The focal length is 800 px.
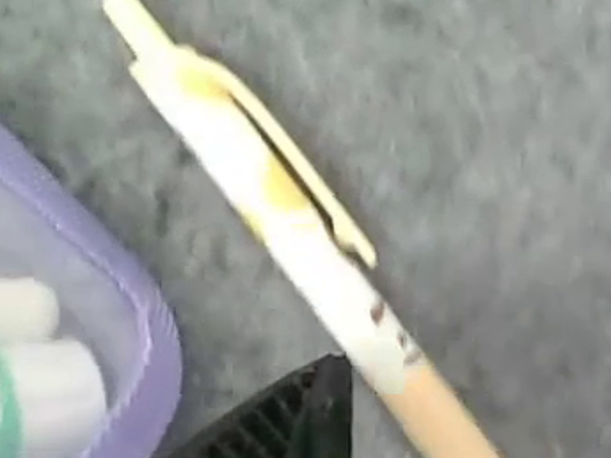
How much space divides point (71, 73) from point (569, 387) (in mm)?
102

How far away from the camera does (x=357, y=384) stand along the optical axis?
14.5 centimetres

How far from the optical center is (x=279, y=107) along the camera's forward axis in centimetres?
13.8

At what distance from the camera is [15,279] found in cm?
14.3

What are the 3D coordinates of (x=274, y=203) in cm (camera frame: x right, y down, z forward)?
(-0.5, -0.4, 13.2)

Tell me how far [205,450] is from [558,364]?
0.070 meters

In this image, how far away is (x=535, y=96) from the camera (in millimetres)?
136

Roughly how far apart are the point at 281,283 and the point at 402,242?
0.022 m

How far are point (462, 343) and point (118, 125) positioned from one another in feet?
0.230

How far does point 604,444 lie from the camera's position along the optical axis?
0.145 m

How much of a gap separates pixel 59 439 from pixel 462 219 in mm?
79

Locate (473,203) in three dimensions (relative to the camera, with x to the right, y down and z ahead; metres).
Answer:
(0.029, -0.005, 0.139)

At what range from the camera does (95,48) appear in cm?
13.7

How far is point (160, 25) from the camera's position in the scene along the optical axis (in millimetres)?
136

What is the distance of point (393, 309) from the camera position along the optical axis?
0.142 m

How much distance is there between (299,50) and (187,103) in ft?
0.069

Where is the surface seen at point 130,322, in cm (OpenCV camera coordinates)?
(-3.0, 1.6, 14.2)

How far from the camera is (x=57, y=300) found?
0.143m
